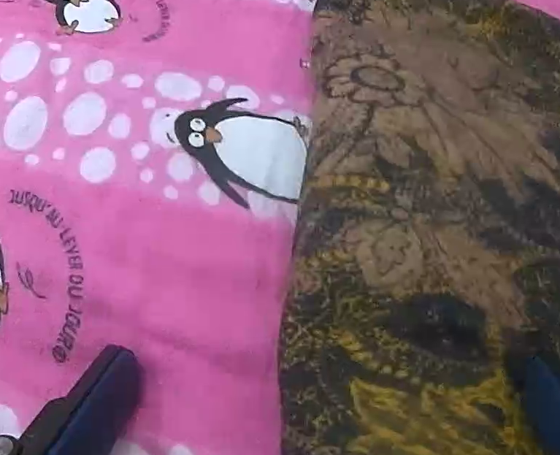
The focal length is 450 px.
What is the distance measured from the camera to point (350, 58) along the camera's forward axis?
14.9 cm

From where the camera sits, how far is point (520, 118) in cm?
15.1

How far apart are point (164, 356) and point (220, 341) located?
0.60 inches

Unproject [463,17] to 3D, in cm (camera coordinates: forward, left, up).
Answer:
(18.8, -8.8, 10.3)

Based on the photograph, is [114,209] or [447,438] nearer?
[447,438]

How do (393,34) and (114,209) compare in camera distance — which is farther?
(393,34)

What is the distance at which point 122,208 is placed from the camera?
0.429ft

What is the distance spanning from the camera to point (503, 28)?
0.625 ft

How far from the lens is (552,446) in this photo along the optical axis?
75 millimetres

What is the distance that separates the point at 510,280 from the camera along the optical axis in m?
0.11

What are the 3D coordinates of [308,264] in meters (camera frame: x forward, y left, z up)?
(0.107, -0.007, -0.009)

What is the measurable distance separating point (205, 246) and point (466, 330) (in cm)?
7.6

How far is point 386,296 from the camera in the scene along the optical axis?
9.9cm

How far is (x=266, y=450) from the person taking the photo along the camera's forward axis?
0.328ft

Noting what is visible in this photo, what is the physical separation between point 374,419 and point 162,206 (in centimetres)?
8.8

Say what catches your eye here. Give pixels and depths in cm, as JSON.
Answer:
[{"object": "folded garment", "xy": [483, 205], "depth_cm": 11.7}, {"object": "pink penguin blanket", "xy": [206, 52], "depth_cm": 18.4}]

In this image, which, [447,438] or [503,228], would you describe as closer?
[447,438]

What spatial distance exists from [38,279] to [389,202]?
98 mm
